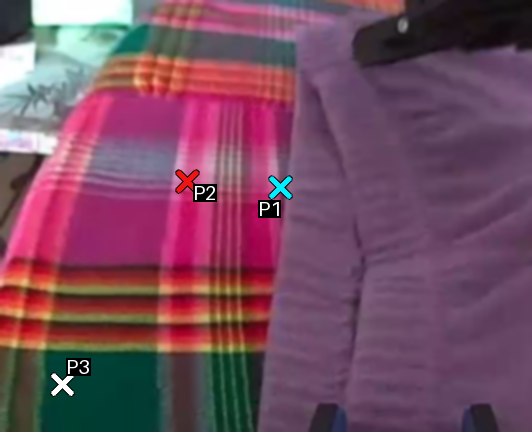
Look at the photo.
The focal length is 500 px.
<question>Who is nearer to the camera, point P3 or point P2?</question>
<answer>point P3</answer>
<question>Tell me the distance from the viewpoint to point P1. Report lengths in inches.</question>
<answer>7.9 in</answer>
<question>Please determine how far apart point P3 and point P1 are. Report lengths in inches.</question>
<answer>4.4 in</answer>
